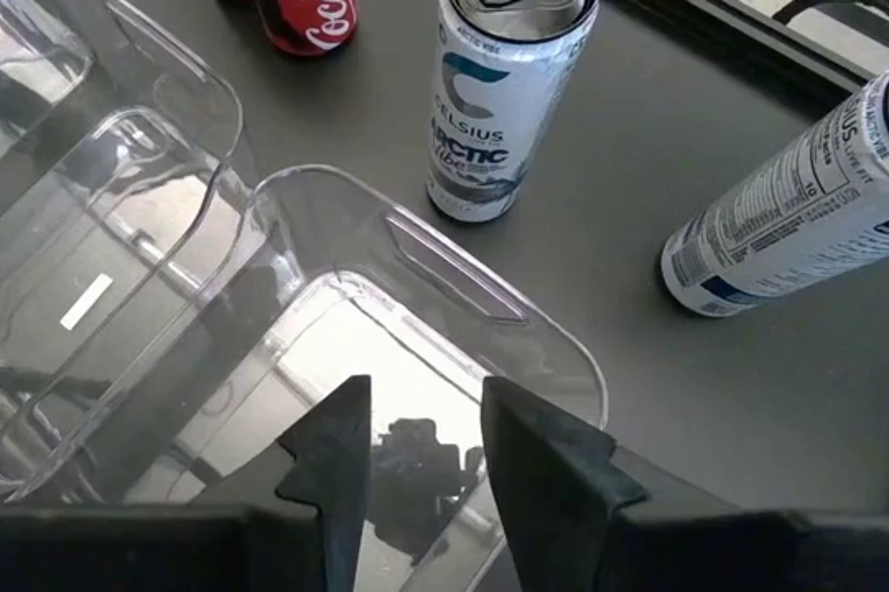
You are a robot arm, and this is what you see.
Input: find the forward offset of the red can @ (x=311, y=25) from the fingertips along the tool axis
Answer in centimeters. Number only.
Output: 27.2
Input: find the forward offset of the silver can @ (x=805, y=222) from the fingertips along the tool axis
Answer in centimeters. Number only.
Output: 9.8
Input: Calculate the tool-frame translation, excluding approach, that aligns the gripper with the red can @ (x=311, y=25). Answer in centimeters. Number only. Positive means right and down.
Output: -5.3, -10.3
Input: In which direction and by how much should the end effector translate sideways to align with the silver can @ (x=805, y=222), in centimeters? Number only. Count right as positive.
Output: 15.2
